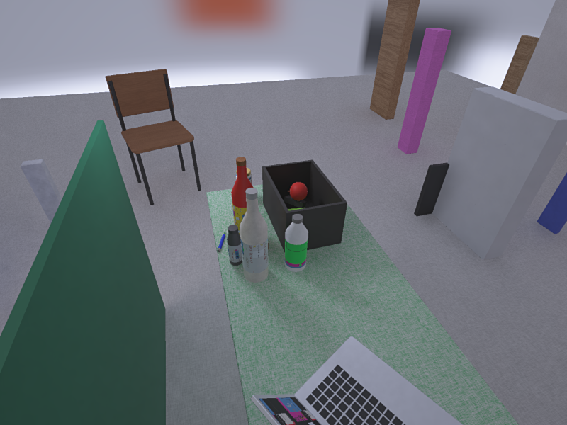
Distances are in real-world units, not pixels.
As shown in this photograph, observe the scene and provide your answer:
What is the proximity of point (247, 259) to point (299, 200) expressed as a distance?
0.356 meters

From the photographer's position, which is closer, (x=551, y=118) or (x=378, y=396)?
(x=378, y=396)

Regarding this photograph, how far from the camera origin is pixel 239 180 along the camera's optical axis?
98.5cm

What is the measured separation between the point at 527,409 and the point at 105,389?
1.593 metres

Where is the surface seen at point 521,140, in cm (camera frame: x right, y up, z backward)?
(123.0, 37.1, -167.2)

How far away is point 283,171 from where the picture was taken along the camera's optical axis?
1.222 m

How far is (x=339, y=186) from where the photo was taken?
8.912 ft

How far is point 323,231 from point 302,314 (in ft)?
0.949

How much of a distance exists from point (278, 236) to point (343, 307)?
0.342 m

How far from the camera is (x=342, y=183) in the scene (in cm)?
275.3

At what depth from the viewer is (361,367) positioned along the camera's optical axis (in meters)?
0.752

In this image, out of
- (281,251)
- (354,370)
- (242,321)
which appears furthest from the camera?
(281,251)

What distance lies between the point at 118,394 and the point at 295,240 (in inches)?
23.57

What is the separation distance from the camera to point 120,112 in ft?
7.762

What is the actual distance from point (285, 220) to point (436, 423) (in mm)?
608

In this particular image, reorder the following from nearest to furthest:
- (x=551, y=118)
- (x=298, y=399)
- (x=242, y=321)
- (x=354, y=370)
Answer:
(x=298, y=399)
(x=354, y=370)
(x=242, y=321)
(x=551, y=118)

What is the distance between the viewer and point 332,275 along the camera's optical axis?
3.271 ft

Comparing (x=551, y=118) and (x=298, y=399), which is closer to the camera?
(x=298, y=399)

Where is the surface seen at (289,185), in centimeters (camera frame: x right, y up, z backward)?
(2.4, 10.4, -127.0)

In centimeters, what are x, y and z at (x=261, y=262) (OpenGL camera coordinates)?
(-6.2, -14.3, -92.8)

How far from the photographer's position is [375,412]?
2.215ft

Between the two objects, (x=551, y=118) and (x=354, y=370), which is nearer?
(x=354, y=370)

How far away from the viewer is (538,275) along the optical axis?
194.3cm
